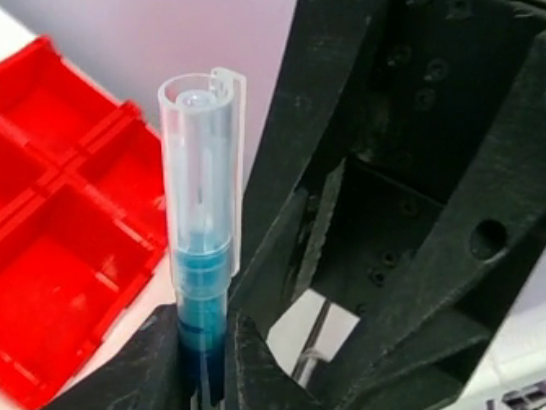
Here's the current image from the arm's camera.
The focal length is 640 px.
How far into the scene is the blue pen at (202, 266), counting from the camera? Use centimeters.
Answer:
11.3 cm
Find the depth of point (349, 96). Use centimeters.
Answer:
16.0 cm
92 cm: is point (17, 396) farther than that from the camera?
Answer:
no
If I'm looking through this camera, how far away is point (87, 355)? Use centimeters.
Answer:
48.9 cm
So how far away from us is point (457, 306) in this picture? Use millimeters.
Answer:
167 mm
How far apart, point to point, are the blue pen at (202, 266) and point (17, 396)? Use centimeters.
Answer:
43.2 cm
